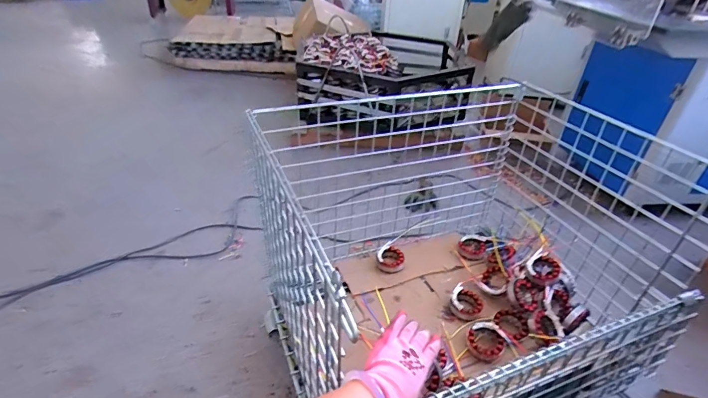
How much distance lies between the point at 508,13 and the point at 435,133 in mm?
554

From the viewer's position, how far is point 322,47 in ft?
7.244

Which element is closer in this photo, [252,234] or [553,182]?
[553,182]

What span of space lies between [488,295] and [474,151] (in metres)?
0.419

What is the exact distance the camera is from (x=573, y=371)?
0.725m

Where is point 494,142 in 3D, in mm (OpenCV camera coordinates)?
(425, -169, 1179)

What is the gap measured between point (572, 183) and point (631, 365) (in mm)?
436

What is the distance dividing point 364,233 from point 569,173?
22.94 inches

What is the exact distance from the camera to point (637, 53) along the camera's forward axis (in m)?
1.424

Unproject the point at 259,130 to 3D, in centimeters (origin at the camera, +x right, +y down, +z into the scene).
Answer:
(-20.0, -14.5, 82.7)

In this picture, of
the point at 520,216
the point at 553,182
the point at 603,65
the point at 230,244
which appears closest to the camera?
the point at 553,182

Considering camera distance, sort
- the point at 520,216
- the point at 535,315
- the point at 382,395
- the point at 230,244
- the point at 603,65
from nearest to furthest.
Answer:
the point at 382,395 < the point at 535,315 < the point at 520,216 < the point at 230,244 < the point at 603,65

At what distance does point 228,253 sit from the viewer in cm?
138.6

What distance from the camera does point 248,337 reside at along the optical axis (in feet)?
3.613

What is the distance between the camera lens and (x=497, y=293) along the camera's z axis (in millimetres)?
1056

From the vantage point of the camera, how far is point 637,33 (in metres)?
1.057

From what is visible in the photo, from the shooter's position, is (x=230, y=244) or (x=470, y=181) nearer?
(x=470, y=181)

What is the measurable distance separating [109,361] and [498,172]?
1.241 meters

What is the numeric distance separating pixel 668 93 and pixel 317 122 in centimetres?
125.9

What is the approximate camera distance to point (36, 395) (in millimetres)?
951

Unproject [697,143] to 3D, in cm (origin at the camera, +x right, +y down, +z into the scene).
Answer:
(122.1, -19.8, 139.1)

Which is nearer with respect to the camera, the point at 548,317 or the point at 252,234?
the point at 548,317

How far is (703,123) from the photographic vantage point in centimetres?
135.4
